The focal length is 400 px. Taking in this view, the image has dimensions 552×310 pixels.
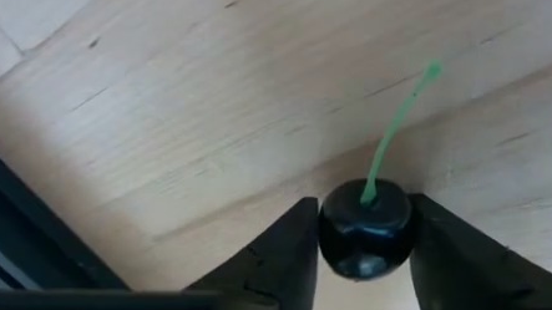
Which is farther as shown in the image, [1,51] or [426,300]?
[1,51]

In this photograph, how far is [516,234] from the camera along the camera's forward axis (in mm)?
87

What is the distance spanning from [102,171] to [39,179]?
0.080 feet

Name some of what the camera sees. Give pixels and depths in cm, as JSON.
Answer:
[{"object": "black cherry", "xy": [364, 234], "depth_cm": 8.5}]

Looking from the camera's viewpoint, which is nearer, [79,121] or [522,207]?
[522,207]

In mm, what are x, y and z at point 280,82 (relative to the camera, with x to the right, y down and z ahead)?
(1, -15, 86)

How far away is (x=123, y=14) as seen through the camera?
0.295ft

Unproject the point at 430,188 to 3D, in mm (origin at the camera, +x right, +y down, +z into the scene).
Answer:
(35, 8, 88)

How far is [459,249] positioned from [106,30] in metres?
0.086

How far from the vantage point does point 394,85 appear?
0.078m

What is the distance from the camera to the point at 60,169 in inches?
4.89

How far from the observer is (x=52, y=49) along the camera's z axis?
10.1 cm

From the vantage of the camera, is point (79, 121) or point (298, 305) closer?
point (298, 305)

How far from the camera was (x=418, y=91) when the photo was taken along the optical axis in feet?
0.254

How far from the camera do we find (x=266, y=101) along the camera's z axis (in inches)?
3.55

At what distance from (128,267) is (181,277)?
1.9cm

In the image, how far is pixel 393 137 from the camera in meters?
0.084

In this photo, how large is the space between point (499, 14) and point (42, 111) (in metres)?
0.111
